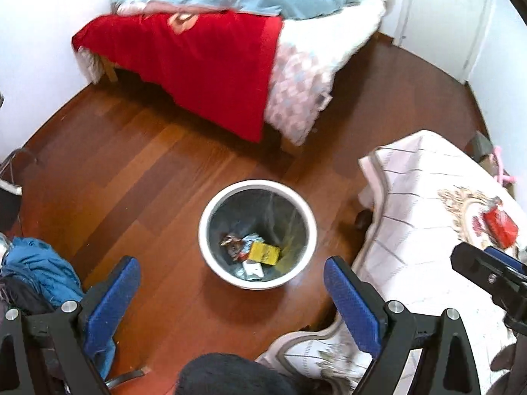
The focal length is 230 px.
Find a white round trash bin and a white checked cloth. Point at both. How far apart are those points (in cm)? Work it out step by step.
White round trash bin: pixel (301, 214), depth ≈ 50.8 cm
White checked cloth: pixel (419, 206), depth ≈ 30.4 cm
Gap in the image plane ≈ 16.6 cm
Depth gap = 50.8 - 30.4 = 20.4 cm
Straight-line distance = √(gap in the image plane² + depth gap²) = √(16.6² + 20.4²) = 26.3 cm
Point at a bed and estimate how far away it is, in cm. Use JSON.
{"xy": [229, 46], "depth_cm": 63.8}
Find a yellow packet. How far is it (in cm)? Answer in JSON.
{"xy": [264, 253], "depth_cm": 65.7}
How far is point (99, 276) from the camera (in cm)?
70.9
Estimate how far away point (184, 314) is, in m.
0.637
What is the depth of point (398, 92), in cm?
116.2
